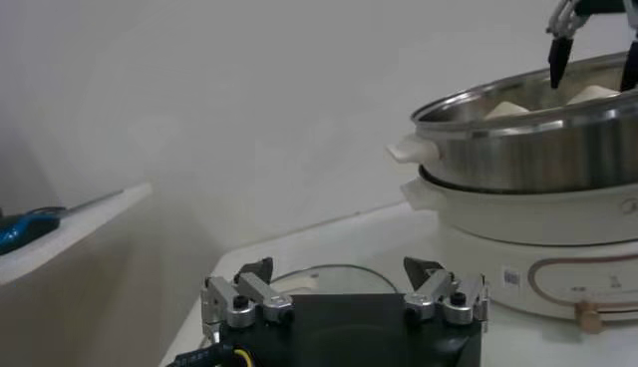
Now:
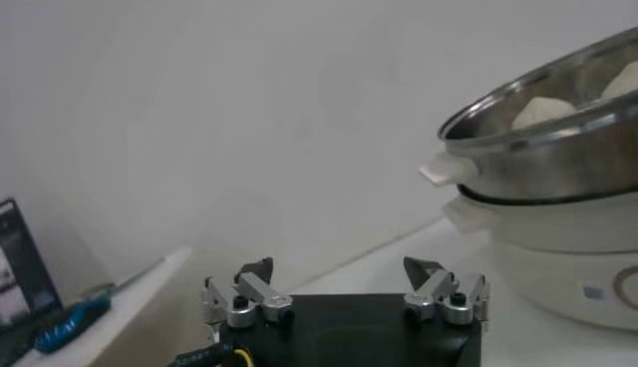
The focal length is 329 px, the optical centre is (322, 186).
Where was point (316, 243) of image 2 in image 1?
[277, 204]
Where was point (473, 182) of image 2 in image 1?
[432, 164]
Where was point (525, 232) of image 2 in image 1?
[468, 218]
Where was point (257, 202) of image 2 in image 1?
[226, 154]
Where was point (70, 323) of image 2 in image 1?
[12, 232]
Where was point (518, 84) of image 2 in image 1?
[494, 87]
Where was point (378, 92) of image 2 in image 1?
[365, 68]
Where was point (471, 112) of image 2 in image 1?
[444, 104]
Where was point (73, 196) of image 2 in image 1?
[28, 110]
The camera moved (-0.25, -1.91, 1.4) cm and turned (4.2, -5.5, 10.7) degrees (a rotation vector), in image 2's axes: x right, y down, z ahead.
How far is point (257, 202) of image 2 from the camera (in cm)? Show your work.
In image 1: (226, 154)
Lens distortion: small
Corrected for the turn = (226, 154) rotated by (-4.2, 5.5, -10.7) degrees = (258, 194)
Shift in y = 194 - 202 = -8 px, too small to triangulate
Estimated depth ~ 70.1 cm
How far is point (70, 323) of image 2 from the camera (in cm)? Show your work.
In image 1: (12, 232)
Lens distortion: small
Corrected for the turn = (12, 232) rotated by (-4.2, 5.5, -10.7) degrees = (77, 303)
Shift in y = 303 - 323 = -20 px
Pixels from centre = 303 - 186 = 117 px
Depth = (focal length * move down - pixels from centre * move ahead) / shift = (329 * (-1.91) - 117 * 1.4) / (-20) = (-628.39 - 163.8) / (-20) = -792.19 / (-20) = 39.6 cm
